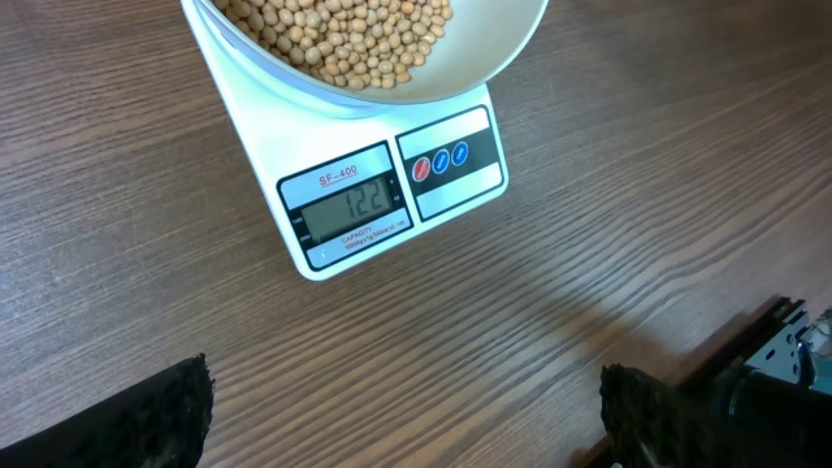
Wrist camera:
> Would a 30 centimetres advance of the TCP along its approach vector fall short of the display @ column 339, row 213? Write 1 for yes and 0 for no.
0
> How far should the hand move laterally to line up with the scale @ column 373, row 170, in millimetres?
25 left
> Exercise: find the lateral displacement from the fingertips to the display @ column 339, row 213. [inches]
1.7 left
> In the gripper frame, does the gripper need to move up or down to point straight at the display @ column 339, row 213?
down
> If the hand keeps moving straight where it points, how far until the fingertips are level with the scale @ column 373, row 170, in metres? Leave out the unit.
0.165
